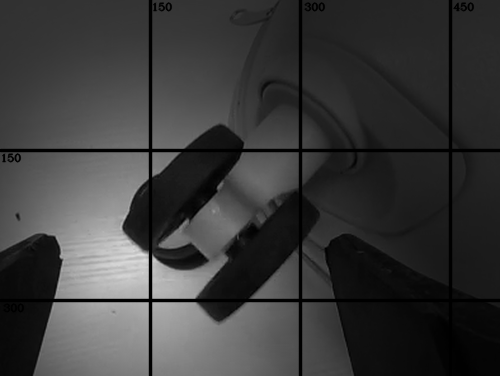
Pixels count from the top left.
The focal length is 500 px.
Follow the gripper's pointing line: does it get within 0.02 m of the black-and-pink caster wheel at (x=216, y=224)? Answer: yes
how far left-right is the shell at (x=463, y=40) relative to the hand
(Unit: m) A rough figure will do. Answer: 0.08 m to the right
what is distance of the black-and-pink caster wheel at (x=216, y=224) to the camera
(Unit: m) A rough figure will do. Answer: 0.15 m
